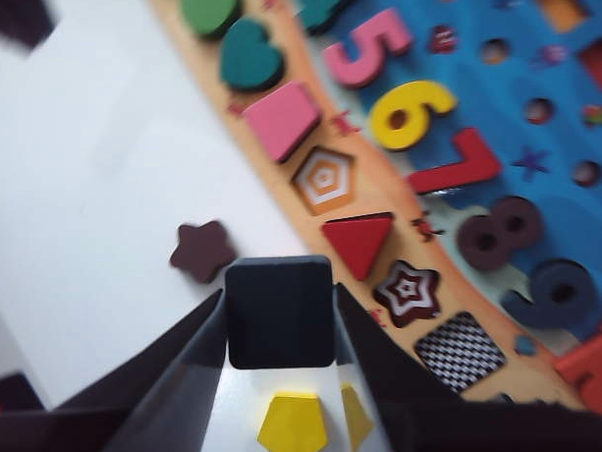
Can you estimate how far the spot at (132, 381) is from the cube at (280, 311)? ~2.0 inches
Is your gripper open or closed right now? It is closed on a dark, square-looking piece.
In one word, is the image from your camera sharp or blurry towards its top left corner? Blurry
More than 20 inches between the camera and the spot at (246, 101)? no
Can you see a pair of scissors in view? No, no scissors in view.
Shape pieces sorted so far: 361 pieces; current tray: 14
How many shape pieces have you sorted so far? I have sorted 361 pieces so far.
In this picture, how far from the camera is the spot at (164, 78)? ~10.2 inches
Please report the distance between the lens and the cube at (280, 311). ~4.6 inches
